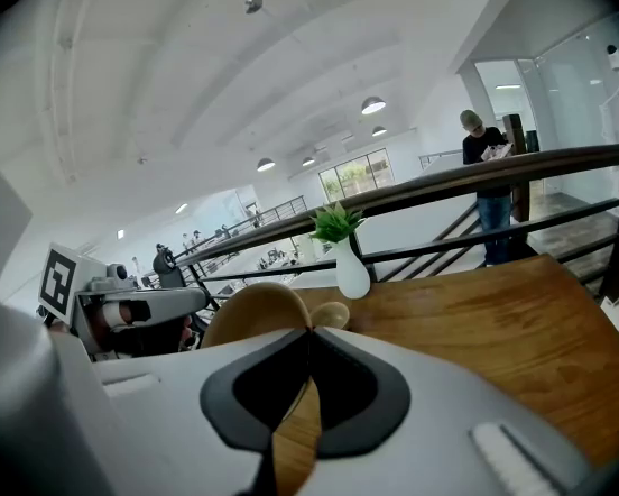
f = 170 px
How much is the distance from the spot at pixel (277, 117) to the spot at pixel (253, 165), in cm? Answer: Straight line: 207.1 cm.
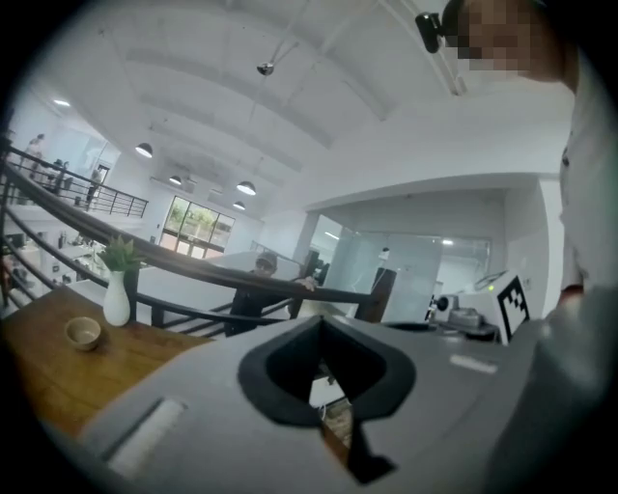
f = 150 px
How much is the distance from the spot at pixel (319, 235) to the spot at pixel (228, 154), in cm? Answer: Straight line: 432.0 cm.
